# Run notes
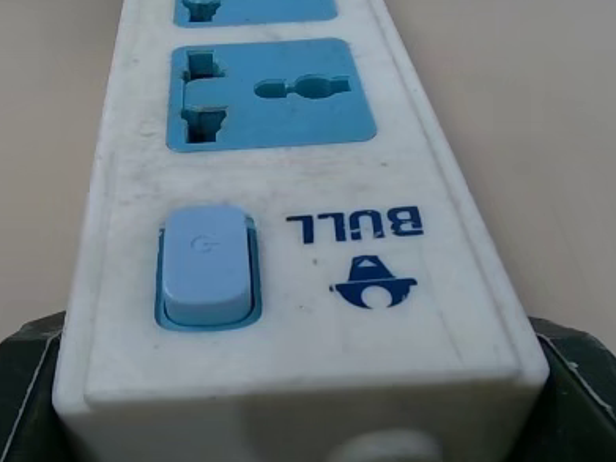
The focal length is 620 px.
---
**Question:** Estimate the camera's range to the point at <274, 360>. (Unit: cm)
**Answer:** 6.7 cm

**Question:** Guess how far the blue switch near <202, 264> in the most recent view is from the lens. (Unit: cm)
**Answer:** 7.2 cm

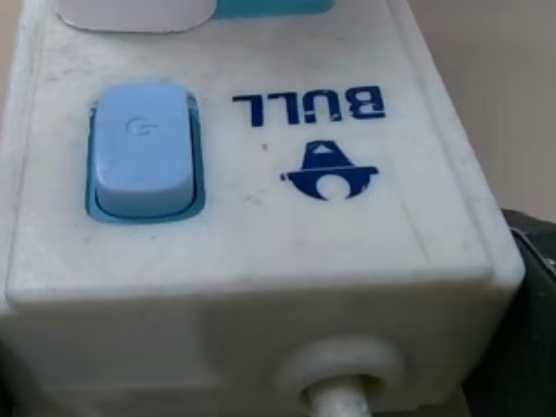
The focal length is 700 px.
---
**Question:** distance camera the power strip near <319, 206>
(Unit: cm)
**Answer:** 7.5 cm

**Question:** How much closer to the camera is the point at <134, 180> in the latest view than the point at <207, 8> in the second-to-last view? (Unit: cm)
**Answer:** 5.8 cm

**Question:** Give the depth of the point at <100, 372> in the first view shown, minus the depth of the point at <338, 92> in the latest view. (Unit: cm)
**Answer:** -2.3 cm

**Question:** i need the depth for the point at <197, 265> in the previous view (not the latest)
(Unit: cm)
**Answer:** 7.2 cm

